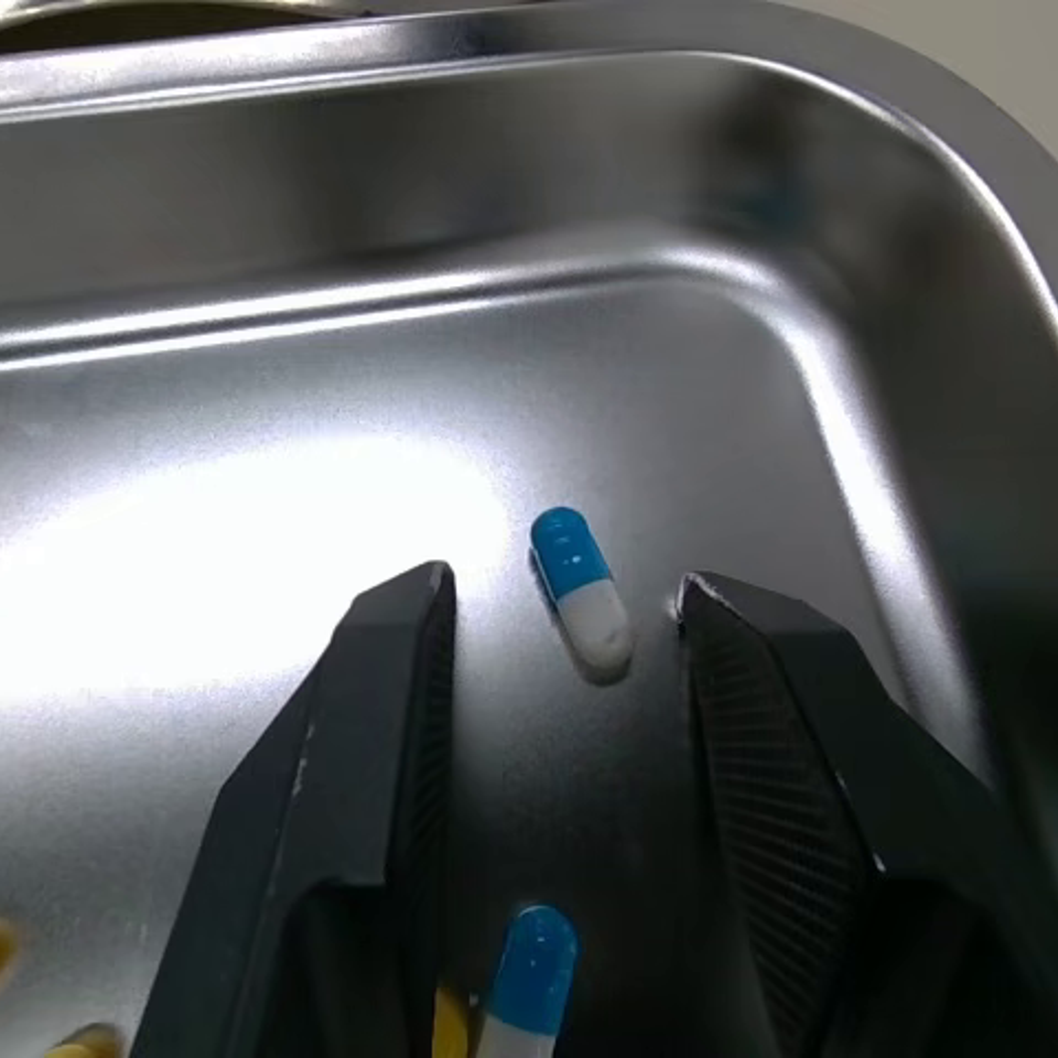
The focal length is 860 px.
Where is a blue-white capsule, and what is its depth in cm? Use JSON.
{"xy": [569, 556], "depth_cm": 10.1}
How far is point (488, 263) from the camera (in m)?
0.117
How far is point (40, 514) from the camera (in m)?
0.107
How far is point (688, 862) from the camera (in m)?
0.093
